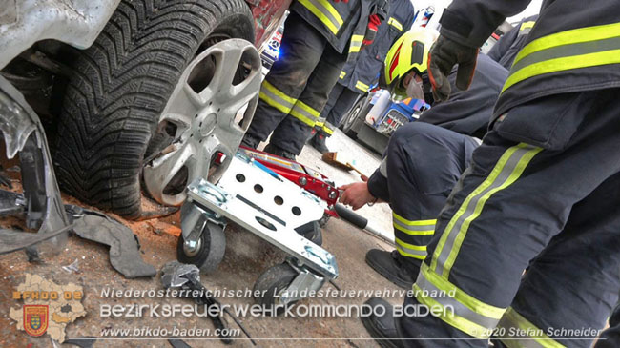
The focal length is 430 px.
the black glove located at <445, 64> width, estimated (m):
0.13
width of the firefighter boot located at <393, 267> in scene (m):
0.11
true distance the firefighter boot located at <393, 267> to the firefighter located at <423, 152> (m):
0.48
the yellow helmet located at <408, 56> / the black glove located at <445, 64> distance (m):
0.57
